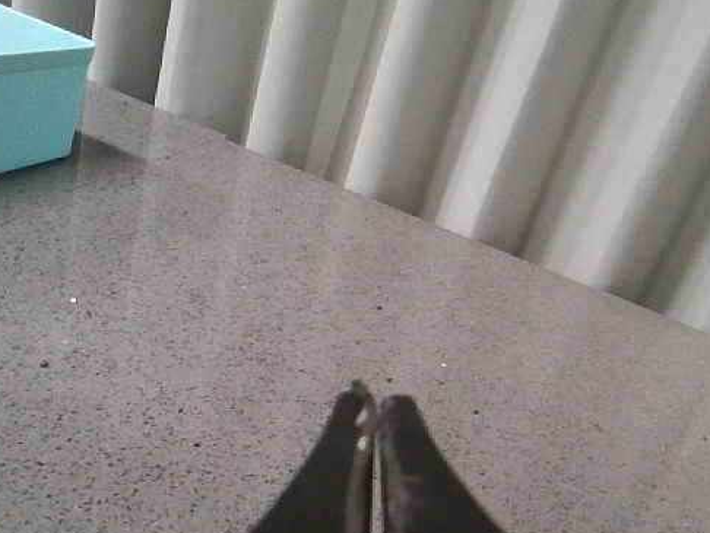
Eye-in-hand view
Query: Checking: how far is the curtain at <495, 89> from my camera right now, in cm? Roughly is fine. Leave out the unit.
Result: 67
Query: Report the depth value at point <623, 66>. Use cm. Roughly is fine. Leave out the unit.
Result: 64
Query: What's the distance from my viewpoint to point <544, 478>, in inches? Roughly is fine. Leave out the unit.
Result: 17
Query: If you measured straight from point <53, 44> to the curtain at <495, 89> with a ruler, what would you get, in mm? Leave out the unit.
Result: 392
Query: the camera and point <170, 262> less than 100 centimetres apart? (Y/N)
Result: Y
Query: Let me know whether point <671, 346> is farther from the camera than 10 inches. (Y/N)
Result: Y
